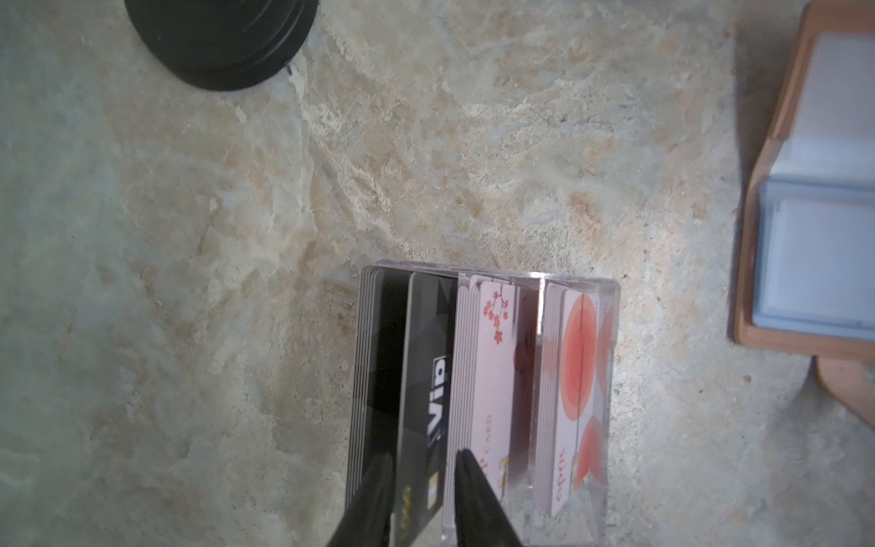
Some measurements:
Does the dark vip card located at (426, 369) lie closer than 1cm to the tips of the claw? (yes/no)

No

